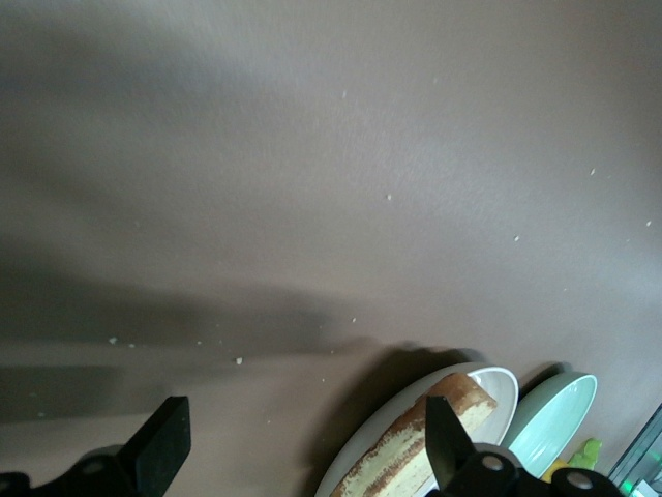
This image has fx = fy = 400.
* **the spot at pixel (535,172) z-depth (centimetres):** 24.6
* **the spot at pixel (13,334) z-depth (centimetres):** 12.4
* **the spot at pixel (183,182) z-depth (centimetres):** 13.3
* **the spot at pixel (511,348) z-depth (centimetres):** 34.5
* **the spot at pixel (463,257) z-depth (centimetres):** 24.2
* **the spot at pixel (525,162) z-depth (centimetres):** 23.6
